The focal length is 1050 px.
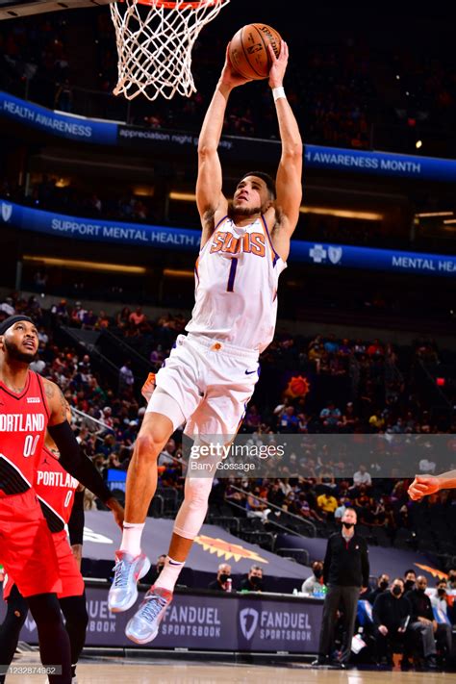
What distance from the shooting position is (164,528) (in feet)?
55.9

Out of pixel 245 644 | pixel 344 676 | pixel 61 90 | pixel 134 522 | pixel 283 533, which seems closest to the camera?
pixel 134 522

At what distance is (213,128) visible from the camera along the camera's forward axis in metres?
5.98

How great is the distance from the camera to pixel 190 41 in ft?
25.1

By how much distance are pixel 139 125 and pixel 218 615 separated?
19547 mm

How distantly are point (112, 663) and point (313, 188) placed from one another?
83.7 ft

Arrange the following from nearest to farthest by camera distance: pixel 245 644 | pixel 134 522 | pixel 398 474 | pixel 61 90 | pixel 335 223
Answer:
pixel 134 522, pixel 245 644, pixel 398 474, pixel 61 90, pixel 335 223

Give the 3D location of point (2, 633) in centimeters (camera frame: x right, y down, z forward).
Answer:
(-156, 201, 728)

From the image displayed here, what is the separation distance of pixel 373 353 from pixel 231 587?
1500cm

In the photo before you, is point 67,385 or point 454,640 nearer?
point 454,640

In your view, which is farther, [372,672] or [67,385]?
[67,385]

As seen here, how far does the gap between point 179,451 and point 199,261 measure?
15013 mm

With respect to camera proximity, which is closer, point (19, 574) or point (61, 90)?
point (19, 574)

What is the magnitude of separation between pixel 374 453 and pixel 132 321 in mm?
7992

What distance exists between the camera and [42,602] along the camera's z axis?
6176 mm

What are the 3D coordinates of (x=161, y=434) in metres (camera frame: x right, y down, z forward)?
(-0.34, 0.47, 5.41)

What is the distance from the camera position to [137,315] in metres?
28.4

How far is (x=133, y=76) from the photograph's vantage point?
293 inches

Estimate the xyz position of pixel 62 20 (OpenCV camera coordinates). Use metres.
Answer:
(-5.24, -10.14, 33.28)

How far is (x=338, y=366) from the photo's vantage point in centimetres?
2850

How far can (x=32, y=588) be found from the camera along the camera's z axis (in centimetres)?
618

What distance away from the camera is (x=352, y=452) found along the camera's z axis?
2328 cm

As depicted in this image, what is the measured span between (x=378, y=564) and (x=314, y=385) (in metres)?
7.85
